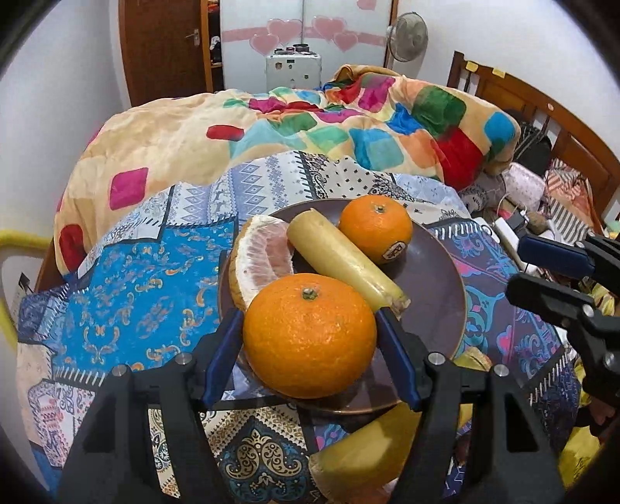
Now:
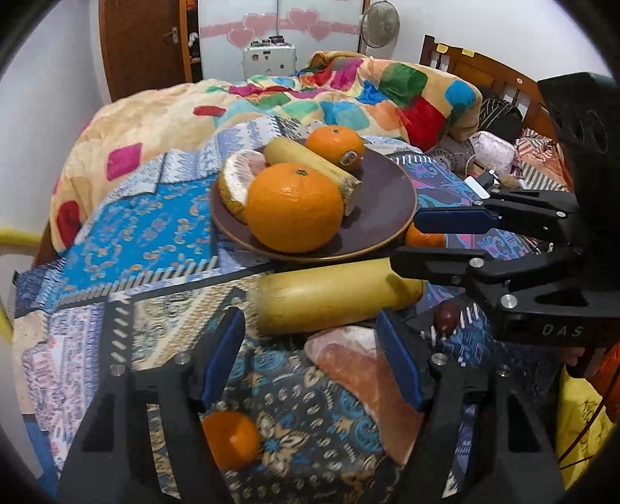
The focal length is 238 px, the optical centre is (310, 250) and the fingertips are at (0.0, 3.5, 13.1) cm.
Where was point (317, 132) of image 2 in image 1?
[356, 207]
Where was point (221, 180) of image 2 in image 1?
[231, 272]
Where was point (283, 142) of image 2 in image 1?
[311, 221]
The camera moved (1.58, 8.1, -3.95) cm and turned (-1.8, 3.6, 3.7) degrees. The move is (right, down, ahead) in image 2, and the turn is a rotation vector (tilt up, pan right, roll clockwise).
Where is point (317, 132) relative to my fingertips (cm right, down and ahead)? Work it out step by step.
Same point in image 1: (356, 207)
Lens distortion: too large to triangulate
Estimated depth ~ 22.6 cm
Right of the camera ~ 0.7 cm
Down from the camera ~ -12.2 cm
Offset = (right, down, depth) - fingertips = (0.7, -12.2, 22.6) - (0.0, 3.5, 13.1) = (0.7, -15.7, 9.5) cm
Between the fingers? no
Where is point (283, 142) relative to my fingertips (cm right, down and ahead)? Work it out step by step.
Same point in image 1: (311, 221)
Lens distortion: too large to triangulate
Estimated depth ~ 21.7 cm
Right of the camera ~ -2.7 cm
Down from the camera ~ -10.6 cm
Offset = (right, down, depth) - fingertips = (-2.7, -10.6, 21.7) - (0.0, 3.5, 13.1) = (-2.7, -14.1, 8.6) cm
Between the fingers? no
